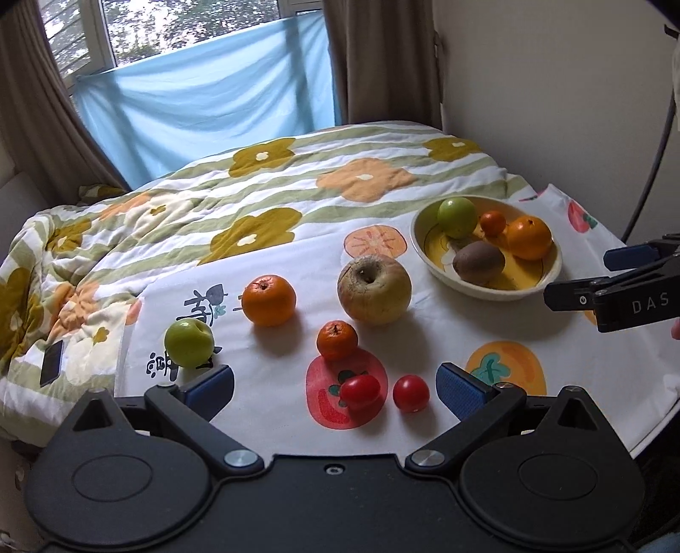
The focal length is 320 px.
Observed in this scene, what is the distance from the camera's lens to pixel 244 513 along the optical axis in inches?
1.80

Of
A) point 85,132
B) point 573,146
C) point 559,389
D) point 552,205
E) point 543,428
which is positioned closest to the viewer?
point 543,428

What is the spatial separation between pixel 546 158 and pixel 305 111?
3.840 feet

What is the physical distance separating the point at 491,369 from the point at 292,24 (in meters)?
1.63

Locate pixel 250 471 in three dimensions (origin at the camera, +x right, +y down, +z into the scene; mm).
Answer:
(-18, 37, 58)

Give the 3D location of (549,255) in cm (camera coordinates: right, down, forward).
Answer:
(27.2, -5.0, 33.3)

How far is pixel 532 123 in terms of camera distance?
836mm

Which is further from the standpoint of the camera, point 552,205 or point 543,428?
point 552,205

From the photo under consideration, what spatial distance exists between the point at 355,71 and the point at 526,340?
141.6cm

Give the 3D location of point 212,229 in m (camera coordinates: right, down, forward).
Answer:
(-0.353, -0.189, 0.857)

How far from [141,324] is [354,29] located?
56.05 inches

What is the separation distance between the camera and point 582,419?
0.232ft

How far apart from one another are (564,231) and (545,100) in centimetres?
71.9

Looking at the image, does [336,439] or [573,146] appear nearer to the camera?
[336,439]

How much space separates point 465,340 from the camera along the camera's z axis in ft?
0.98

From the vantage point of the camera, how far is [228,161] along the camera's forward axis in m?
1.15

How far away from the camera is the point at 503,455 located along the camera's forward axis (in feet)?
0.19

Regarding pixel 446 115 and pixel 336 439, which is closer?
pixel 336 439

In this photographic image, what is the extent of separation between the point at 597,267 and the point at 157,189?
4.409ft

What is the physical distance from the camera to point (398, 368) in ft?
0.95

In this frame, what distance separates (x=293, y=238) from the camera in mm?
721

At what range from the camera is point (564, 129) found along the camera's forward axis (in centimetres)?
70.8

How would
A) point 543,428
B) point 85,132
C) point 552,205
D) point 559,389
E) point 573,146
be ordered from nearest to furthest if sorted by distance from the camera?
point 543,428, point 559,389, point 552,205, point 573,146, point 85,132
